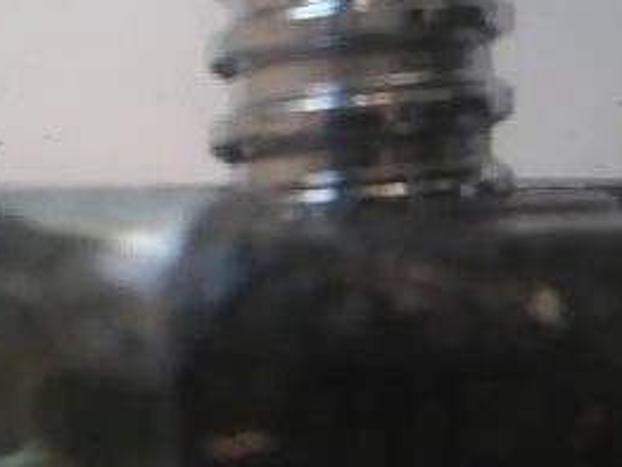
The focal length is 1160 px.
[request] Give the 3D distance separating the spot at (127, 53) and the spot at (98, 74). Measure in centimetres.
[reply] 0.5 cm
[request] Could you estimate how much farther the spot at (100, 138) is from the camera than the spot at (466, 136)? Measure in centimetres.
[reply] 7.4 cm
[request] Does the spot at (452, 133) or the spot at (127, 53) sit farther from the camera?
[reply] the spot at (127, 53)
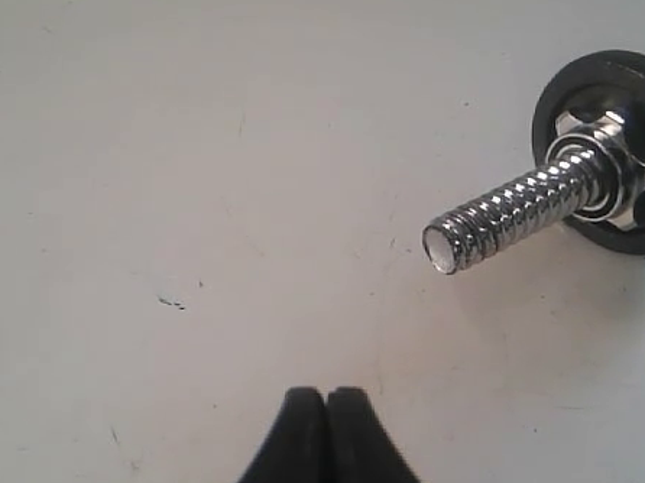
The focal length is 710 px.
[request] Give the 3D distance separating the spot at (318, 167) and the silver nut at (606, 168). Measure in centimetres.
[reply] 15.5 cm
[request] Could you estimate how much farther the spot at (88, 164) is from the camera than the silver nut at (606, 168)? Measure in centimetres.
[reply] 10.9 cm
[request] Does the spot at (401, 185) or the spot at (97, 399) sit farther from the camera?
[reply] the spot at (401, 185)
